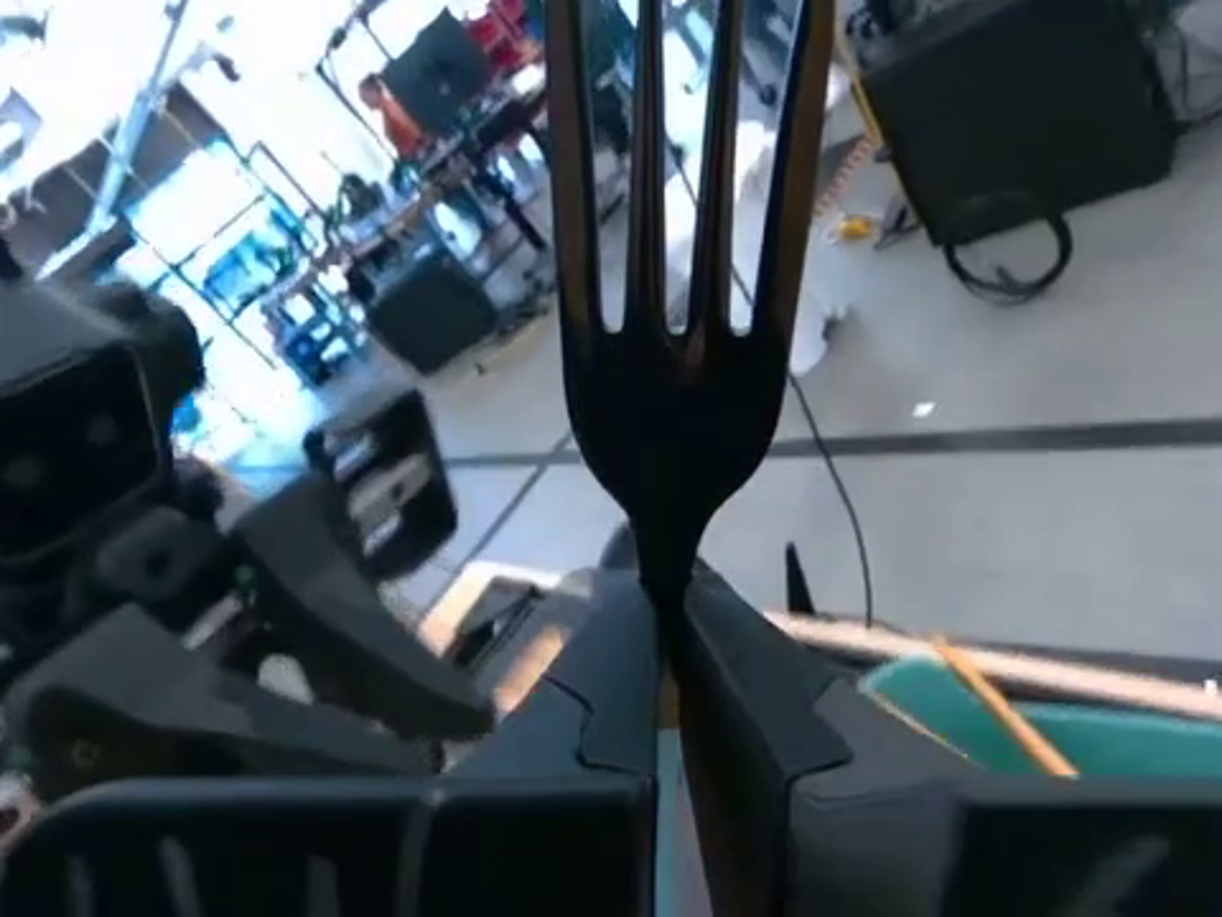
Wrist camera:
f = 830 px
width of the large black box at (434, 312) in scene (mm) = 647
